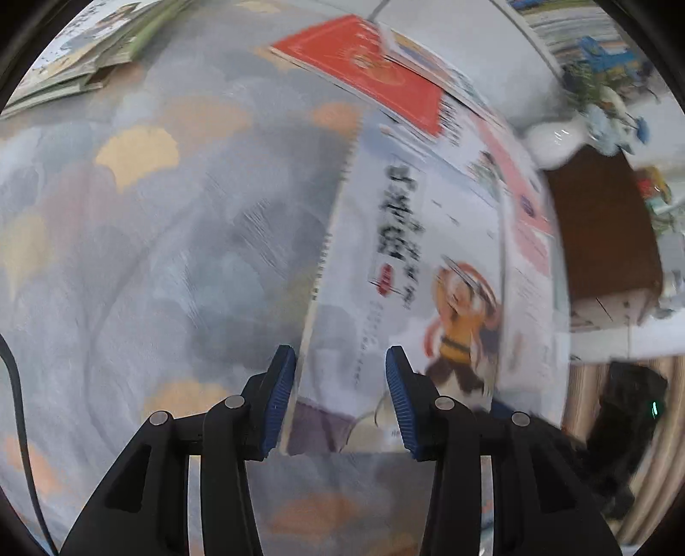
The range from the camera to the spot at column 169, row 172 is 11.9 centimeters.
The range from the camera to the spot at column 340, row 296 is 15.2 centimeters.
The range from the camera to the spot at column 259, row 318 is 13.3 centimeters.
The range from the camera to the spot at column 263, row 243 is 14.0 centimeters.
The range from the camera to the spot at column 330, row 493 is 13.0 centimeters.
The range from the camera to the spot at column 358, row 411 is 14.7 centimeters.
